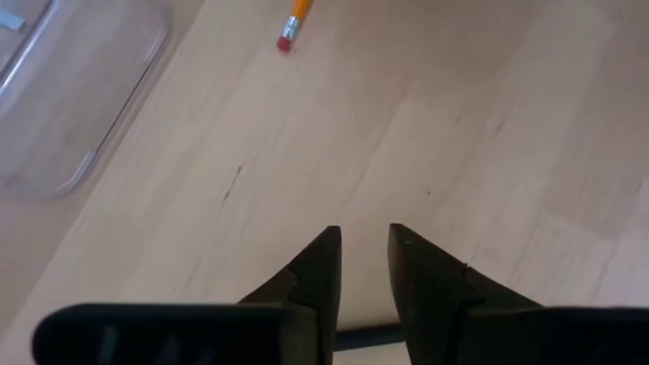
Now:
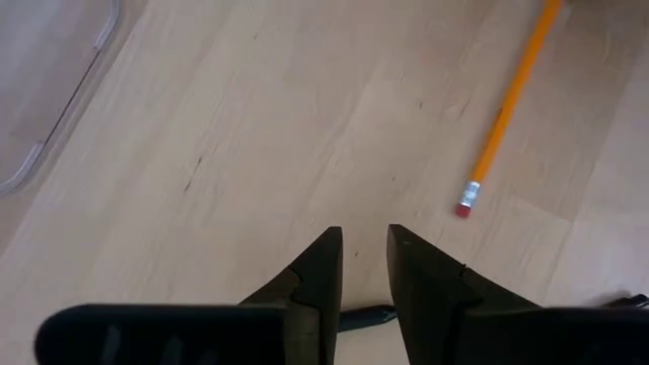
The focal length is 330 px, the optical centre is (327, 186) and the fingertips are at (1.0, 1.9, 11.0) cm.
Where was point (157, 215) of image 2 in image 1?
[196, 224]
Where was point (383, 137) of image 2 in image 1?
[420, 150]
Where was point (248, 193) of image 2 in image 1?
[285, 204]
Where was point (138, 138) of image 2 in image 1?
[181, 149]
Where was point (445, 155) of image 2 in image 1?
[484, 170]
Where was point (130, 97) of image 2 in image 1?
[175, 109]
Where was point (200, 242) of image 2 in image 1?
[236, 251]
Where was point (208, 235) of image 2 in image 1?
[244, 245]
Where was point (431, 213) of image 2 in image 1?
[468, 227]
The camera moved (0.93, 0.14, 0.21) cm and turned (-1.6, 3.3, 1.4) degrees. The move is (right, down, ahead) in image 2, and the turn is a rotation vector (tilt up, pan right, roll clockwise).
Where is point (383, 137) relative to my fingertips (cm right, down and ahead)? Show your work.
Same point in image 1: (420, 150)
Lens distortion: small
Corrected for the turn = (420, 150) rotated by (1.6, -3.3, -1.4) degrees = (399, 139)
Shift in x = 399 − 383 = 16 px
Pixels from centre = 399 − 327 = 72 px
Depth = (focal length × move right − pixels from centre × move ahead) ÷ shift = (330 × 0.93 − 72 × 0.21) ÷ 16 = (306.9 − 15.12) ÷ 16 = 291.78 ÷ 16 = 18.2 cm
Right of the camera = (x − centre x) × depth ÷ focal length = (383 − 327) × 18.2 ÷ 330 = 3.1 cm
Down from the camera = (y − centre y) × depth ÷ focal length = (137 − 186) × 18.2 ÷ 330 = -2.7 cm
From the fingertips = (right, down, depth) − fingertips = (3.1, -2.7, 18.2) − (1.0, 1.9, 11.0) = (2.1, -4.6, 7.2) cm
Would closing now pinch that exact spot? no
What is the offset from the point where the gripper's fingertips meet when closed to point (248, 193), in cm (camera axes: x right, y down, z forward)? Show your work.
Same point in image 1: (285, 204)
Lens distortion: small
Corrected for the turn = (285, 204) rotated by (1.6, -3.3, -1.4) degrees = (266, 196)
Shift in x = 266 − 248 = 18 px
Pixels from centre = 266 − 327 = -61 px
Depth = (focal length × move right − pixels from centre × move ahead) ÷ shift = (330 × 0.93 − (-61) × 0.21) ÷ 18 = (306.9 − (-12.81)) ÷ 18 = 319.71 ÷ 18 = 17.8 cm
Right of the camera = (x − centre x) × depth ÷ focal length = (248 − 327) × 17.8 ÷ 330 = -4.3 cm
Down from the camera = (y − centre y) × depth ÷ focal length = (193 − 186) × 17.8 ÷ 330 = 0.4 cm
From the fingertips = (right, down, depth) − fingertips = (-4.3, 0.4, 17.8) − (1.0, 1.9, 11.0) = (-5.3, -1.5, 6.8) cm
Would closing now pinch that exact spot? no
